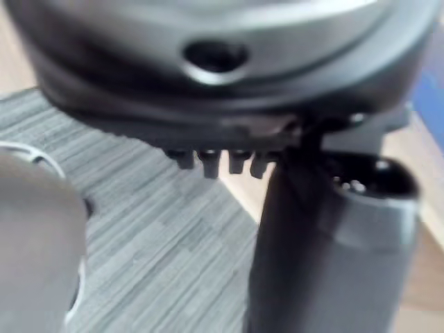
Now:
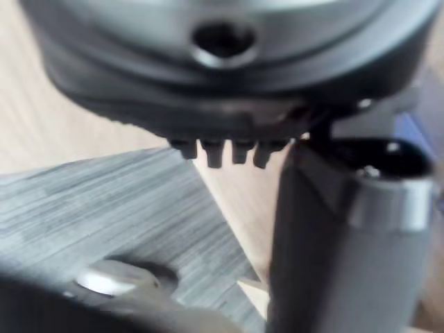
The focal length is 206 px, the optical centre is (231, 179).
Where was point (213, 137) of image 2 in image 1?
on the gripper
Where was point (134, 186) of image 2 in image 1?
hidden
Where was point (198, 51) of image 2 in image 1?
moved
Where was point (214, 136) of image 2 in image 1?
on the gripper
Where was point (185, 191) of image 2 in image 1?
hidden
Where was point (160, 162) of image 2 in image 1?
hidden
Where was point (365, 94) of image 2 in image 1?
on the gripper
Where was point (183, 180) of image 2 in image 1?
hidden
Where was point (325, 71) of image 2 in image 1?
moved
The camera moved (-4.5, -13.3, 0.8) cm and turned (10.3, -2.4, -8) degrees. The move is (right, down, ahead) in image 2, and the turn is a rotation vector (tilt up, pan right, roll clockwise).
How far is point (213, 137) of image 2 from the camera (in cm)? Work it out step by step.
Same point in image 1: it moves with the camera, so can't triangulate
Depth by eye ≈ 6.2 cm
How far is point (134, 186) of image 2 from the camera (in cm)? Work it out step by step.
Same point in image 1: hidden, so can't triangulate
Depth by eye ≈ 57.4 cm
